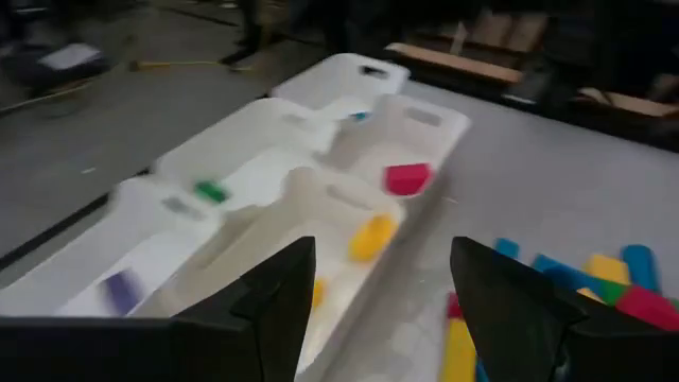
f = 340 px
Need depth of the surface at x=79, y=34 from the camera. Answer: ~3.31 meters
Depth of the surface at x=362, y=125 from the viewer? Answer: ~0.49 meters
How far into the scene is the surface at x=118, y=137, counting from the camera? Answer: ~2.09 meters
Could you figure out which of the surface at x=344, y=85 and the surface at x=488, y=356 is farther away? Answer: The surface at x=344, y=85
Estimate depth: the surface at x=193, y=118. Answer: ~2.25 meters
From this vantage point, how far off is the surface at x=44, y=87? Answer: ~2.50 meters
